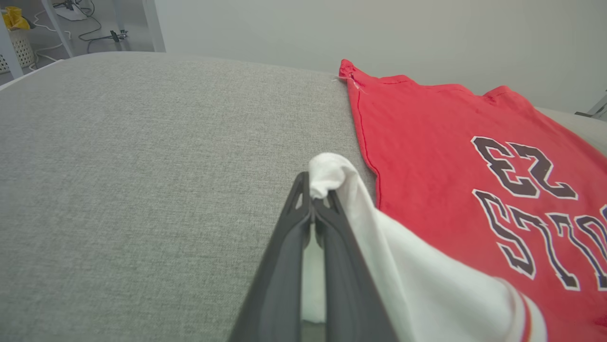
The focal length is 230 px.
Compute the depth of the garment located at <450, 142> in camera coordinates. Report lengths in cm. 24 centimetres
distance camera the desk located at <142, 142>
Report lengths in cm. 18 centimetres
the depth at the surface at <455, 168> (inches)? 8 inches
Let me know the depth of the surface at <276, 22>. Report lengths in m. 0.51 metres
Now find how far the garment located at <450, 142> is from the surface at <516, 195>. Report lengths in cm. 7 centimetres
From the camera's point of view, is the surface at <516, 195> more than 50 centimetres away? no
